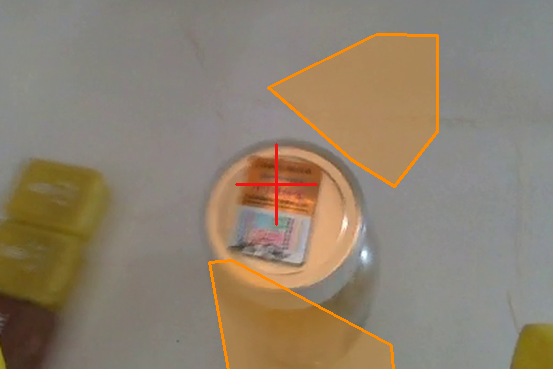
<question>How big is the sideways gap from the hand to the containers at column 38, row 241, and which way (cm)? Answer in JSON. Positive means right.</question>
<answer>{"right_cm": -8.6}</answer>
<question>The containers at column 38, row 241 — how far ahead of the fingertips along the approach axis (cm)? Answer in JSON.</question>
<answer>{"estimate_cm": 10.2}</answer>
